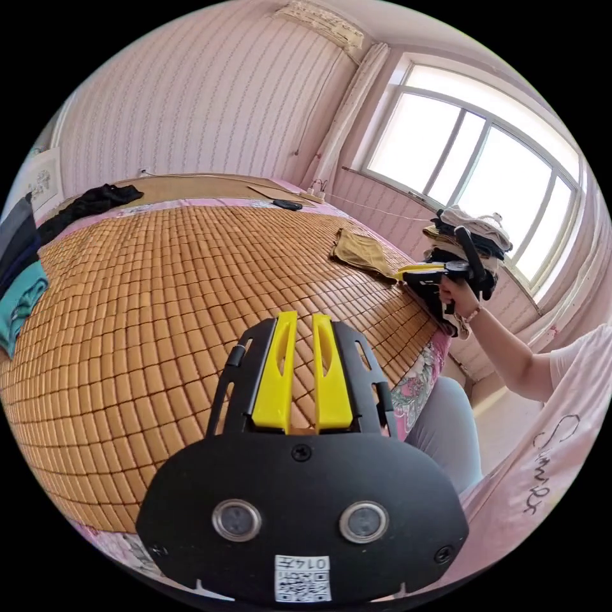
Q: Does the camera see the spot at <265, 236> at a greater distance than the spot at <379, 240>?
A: nope
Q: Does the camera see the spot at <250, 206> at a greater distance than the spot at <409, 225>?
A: nope
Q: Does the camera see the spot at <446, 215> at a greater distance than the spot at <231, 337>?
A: yep
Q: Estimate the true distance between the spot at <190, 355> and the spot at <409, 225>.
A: I'd say 192.9 centimeters.
